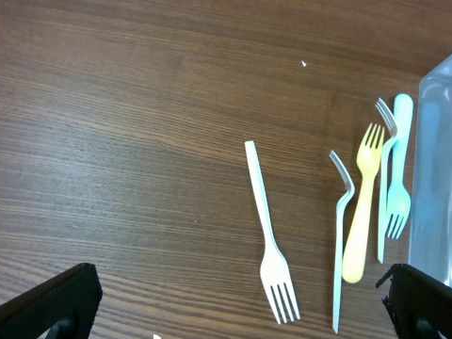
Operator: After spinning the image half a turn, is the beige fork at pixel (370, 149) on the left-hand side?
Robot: yes
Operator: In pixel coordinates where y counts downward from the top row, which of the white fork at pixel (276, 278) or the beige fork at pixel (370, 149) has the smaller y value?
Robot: the beige fork
